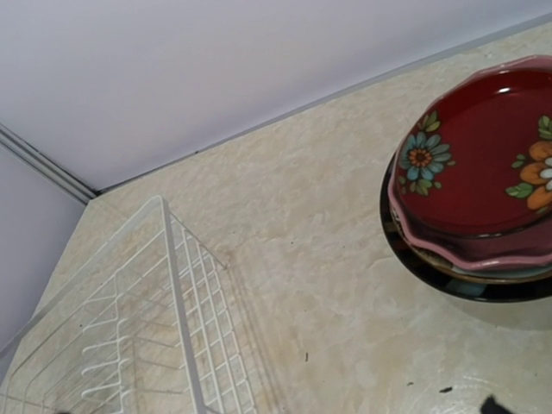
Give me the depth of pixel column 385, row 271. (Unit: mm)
378 mm.
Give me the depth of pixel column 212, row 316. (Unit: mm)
490 mm.
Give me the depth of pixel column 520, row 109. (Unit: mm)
303 mm.
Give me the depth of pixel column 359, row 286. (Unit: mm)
387 mm.
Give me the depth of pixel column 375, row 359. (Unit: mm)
335 mm.
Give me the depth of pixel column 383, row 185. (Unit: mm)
378 mm.
